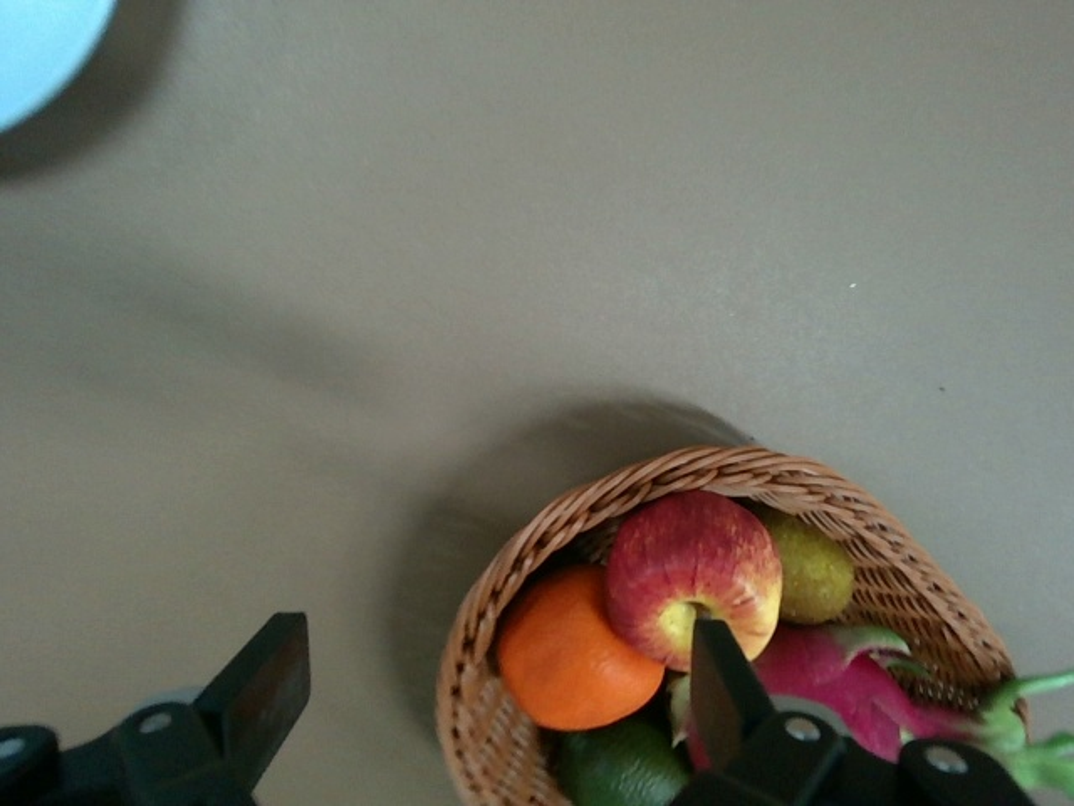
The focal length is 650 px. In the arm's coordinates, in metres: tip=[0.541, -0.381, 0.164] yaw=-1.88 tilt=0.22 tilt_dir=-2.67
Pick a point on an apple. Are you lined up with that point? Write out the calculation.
Apple: at (692, 554)
Going straight down, the gripper lands at: (469, 456)
Gap right in the image ≈ 0.077 m
Gap up in the image ≈ -0.012 m
Image right, in the arm's axes = (cos(yaw), sin(yaw)) = (cos(-1.88), sin(-1.88)) = (-0.304, -0.953)
Image up, in the arm's axes = (-sin(yaw), cos(yaw)) = (0.953, -0.304)
Move = gap right · image right + gap up · image up = 0.077 · (-0.304, -0.953) + (-0.012) · (0.953, -0.304) = (-0.035, -0.070) m
Target = tip + move = (0.541, -0.381) + (-0.035, -0.070) = (0.506, -0.451) m
Length of the move = √((-0.035)² + (-0.070)²) = 0.078 m
Lined up (within 0.02 m)? 0.078 ≥ 0.02, so no
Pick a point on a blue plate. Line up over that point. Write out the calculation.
Blue plate: at (51, 37)
Going straight down, the gripper lands at: (469, 456)
Gap right in the image ≈ -0.150 m
Gap up in the image ≈ 0.179 m
Image right, in the arm's axes = (cos(yaw), sin(yaw)) = (cos(-1.88), sin(-1.88)) = (-0.304, -0.953)
Image up, in the arm's axes = (-sin(yaw), cos(yaw)) = (0.953, -0.304)
Move = gap right · image right + gap up · image up = -0.150 · (-0.304, -0.953) + 0.179 · (0.953, -0.304) = (0.216, 0.089) m
Target = tip + move = (0.541, -0.381) + (0.216, 0.089) = (0.757, -0.292) m
Length of the move = √(0.216² + 0.089²) = 0.234 m
Lined up to begin with (within 0.02 m)? 0.234 ≥ 0.02, so no
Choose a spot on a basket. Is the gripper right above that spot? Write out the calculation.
Basket: at (494, 748)
Going straight down, the gripper lands at: (469, 456)
Gap right in the image ≈ 0.004 m
Gap up in the image ≈ -0.136 m
Image right, in the arm's axes = (cos(yaw), sin(yaw)) = (cos(-1.88), sin(-1.88)) = (-0.304, -0.953)
Image up, in the arm's axes = (-sin(yaw), cos(yaw)) = (0.953, -0.304)
Move = gap right · image right + gap up · image up = 0.004 · (-0.304, -0.953) + (-0.136) · (0.953, -0.304) = (-0.131, 0.038) m
Target = tip + move = (0.541, -0.381) + (-0.131, 0.038) = (0.410, -0.343) m
Length of the move = √((-0.131)² + 0.038²) = 0.136 m
Lined up (within 0.02 m)? 0.136 ≥ 0.02, so no
